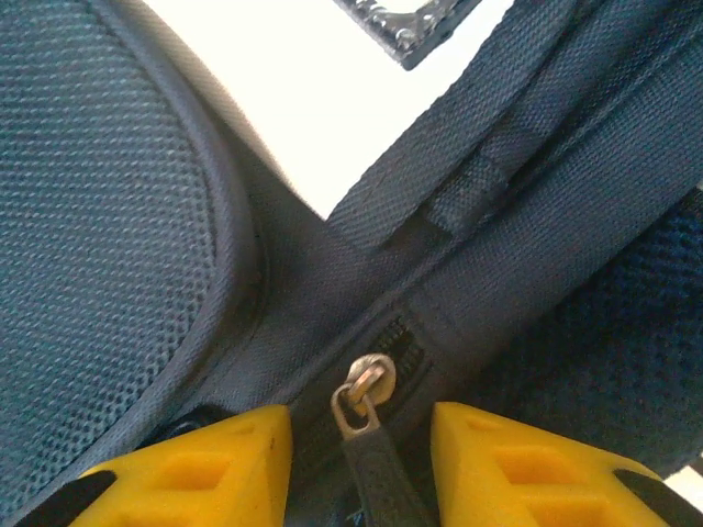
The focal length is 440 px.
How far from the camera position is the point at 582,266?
84 mm

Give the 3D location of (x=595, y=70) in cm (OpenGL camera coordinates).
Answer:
(4.3, 3.5, -7.5)

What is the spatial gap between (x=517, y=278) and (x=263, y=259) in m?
0.050

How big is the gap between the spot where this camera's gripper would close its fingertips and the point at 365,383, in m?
0.014

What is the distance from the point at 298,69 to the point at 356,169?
0.072ft

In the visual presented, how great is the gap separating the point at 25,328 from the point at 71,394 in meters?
0.017

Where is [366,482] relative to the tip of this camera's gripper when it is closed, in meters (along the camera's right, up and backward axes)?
(0.001, -0.002, 0.019)

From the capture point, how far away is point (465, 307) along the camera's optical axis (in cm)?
8.4

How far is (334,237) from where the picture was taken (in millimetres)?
86

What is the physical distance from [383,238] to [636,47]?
5.6 cm

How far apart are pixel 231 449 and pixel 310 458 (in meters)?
0.025

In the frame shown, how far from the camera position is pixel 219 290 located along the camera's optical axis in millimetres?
80

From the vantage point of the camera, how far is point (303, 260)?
8.9 cm

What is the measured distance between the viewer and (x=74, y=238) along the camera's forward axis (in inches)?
3.41

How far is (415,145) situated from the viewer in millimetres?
78

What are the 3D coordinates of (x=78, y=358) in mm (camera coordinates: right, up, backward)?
(-54, -18, -85)

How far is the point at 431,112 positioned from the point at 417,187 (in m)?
0.014

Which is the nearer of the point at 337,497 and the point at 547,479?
the point at 547,479

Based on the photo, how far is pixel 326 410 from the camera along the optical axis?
0.089 m

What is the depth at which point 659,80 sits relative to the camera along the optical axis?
7.6 centimetres

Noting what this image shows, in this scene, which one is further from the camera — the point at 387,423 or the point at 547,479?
the point at 387,423

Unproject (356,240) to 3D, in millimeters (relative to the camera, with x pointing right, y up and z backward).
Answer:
(1, 5, -83)

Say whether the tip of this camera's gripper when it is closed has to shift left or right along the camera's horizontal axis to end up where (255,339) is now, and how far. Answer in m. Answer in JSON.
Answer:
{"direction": "left", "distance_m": 0.022}
